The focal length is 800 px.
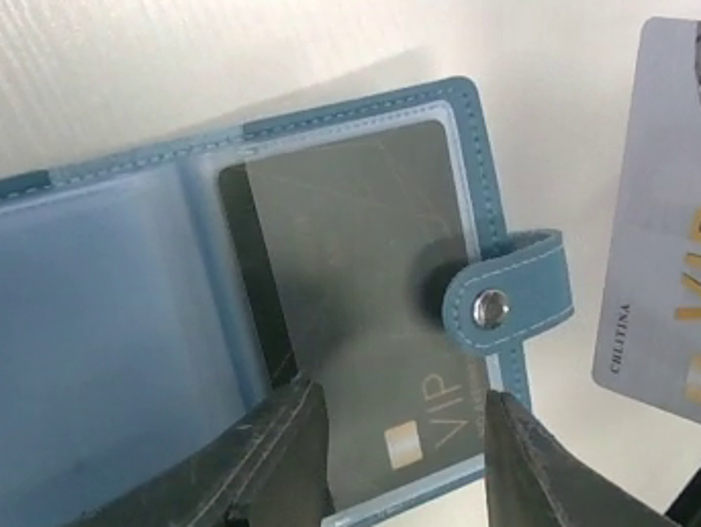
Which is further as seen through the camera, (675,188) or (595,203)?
(595,203)

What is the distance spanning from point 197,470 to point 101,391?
0.06 m

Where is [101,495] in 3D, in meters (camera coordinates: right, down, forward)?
(-0.047, 0.044, 0.155)

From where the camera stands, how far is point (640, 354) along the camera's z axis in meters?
0.17

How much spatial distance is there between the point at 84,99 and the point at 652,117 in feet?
0.38

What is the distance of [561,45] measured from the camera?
24.4 centimetres

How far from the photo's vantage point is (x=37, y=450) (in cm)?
15.0

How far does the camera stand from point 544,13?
23.9 centimetres

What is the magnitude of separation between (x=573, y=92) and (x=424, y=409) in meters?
0.12

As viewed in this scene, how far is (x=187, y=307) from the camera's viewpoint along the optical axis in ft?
0.54

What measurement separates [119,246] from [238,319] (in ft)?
0.09

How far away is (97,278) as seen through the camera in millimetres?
159

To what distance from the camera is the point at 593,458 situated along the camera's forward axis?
26.8 cm

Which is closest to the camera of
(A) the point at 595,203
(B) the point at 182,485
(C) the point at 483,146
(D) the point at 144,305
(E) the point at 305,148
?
(B) the point at 182,485

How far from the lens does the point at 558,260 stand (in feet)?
0.63

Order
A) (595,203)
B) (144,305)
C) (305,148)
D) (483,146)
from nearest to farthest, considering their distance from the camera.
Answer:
(144,305) → (305,148) → (483,146) → (595,203)

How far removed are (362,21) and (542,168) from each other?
76 millimetres

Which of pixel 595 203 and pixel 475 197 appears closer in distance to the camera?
pixel 475 197

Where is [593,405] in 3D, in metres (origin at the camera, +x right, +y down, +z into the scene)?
(0.083, 0.049, 0.266)

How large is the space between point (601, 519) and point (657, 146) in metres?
0.10

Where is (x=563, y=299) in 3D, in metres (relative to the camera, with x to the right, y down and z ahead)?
(0.053, 0.009, 0.195)

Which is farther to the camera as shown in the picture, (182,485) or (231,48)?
(231,48)

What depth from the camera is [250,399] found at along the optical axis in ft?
0.57
